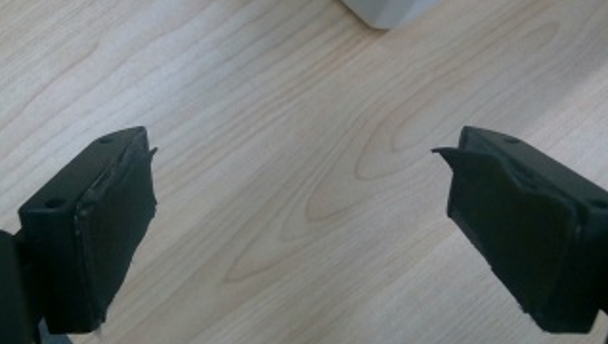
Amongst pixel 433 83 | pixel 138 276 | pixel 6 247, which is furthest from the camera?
pixel 433 83

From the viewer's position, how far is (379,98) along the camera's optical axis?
0.205m

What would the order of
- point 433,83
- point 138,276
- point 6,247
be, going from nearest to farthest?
point 6,247 < point 138,276 < point 433,83

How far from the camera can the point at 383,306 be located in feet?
0.638

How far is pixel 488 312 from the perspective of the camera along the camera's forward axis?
0.198 metres

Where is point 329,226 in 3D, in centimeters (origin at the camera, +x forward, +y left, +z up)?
(19.6, -1.2, -2.5)

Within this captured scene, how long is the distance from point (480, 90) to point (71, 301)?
199 millimetres

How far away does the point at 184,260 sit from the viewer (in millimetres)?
189

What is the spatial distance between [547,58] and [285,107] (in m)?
0.134

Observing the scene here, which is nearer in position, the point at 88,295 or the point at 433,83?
the point at 88,295

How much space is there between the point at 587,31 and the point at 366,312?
0.180 metres

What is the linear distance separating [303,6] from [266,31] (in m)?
0.023

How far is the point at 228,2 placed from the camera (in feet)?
0.674

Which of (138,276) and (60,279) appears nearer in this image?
(60,279)

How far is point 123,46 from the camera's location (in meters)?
0.198

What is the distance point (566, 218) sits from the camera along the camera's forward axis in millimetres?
73

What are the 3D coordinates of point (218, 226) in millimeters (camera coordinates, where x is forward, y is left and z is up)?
(192, 40, -25)

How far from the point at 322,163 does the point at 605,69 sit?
0.493 feet

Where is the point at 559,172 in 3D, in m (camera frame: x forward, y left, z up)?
(0.084, -0.049, 0.000)

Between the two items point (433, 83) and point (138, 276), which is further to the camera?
point (433, 83)

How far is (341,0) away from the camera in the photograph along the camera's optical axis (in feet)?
0.688

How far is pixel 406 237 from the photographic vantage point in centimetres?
19.9

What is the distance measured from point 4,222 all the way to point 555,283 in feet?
0.700
